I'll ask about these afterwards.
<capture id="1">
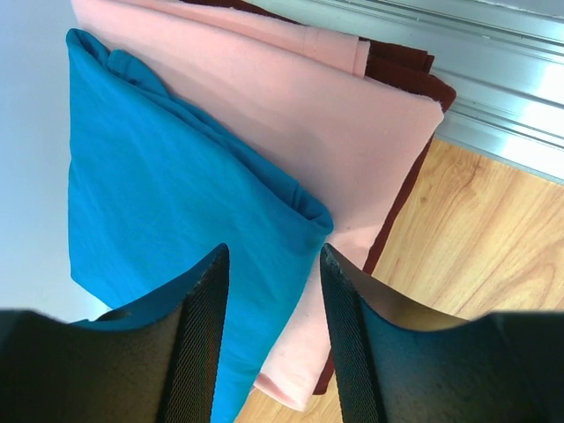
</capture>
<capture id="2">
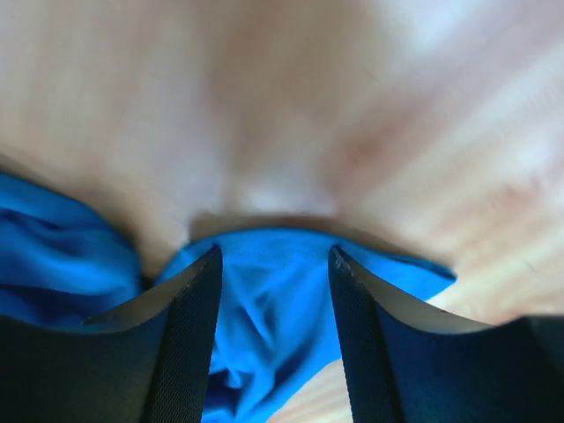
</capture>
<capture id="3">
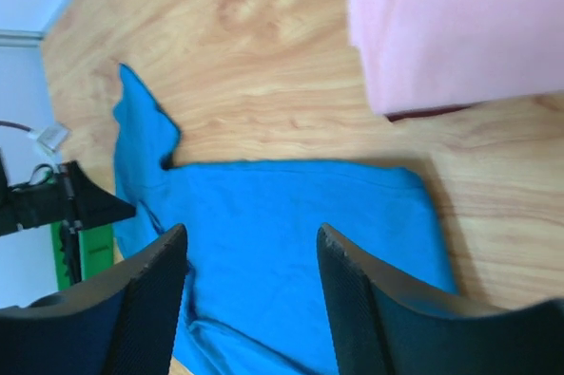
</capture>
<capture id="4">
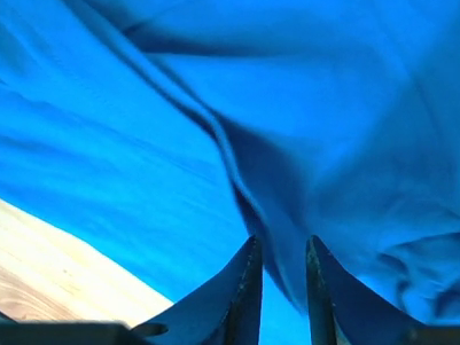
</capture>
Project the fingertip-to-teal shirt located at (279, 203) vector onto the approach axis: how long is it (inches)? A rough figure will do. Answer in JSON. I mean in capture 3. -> {"estimate_in": 4}
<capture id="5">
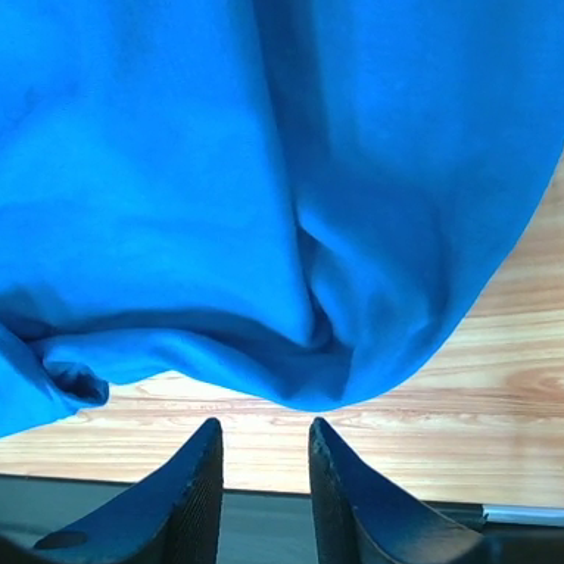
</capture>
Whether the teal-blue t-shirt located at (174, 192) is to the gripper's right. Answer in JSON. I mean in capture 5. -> {"estimate": false}
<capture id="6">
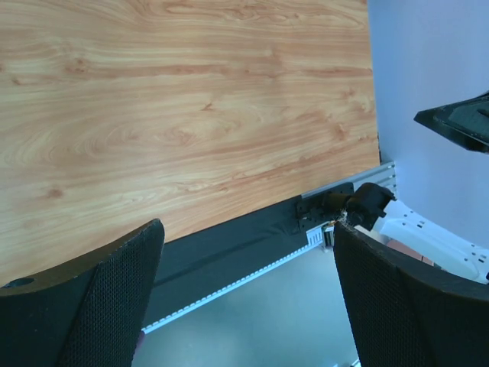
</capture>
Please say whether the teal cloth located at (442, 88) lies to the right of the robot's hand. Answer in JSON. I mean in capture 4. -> {"estimate": true}
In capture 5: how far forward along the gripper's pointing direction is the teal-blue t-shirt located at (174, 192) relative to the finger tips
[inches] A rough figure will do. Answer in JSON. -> {"estimate_in": 2}
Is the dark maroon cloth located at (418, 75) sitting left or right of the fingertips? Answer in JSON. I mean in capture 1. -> {"estimate": "right"}
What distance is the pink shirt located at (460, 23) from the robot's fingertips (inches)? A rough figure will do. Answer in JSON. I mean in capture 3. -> {"estimate_in": 5}
